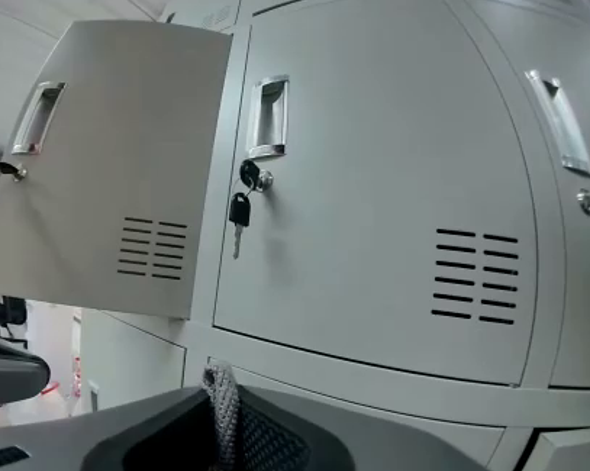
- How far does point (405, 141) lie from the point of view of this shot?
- Around 17.8 cm
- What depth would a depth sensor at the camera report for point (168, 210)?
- Around 20.1 cm
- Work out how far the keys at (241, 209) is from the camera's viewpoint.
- Around 16.5 cm
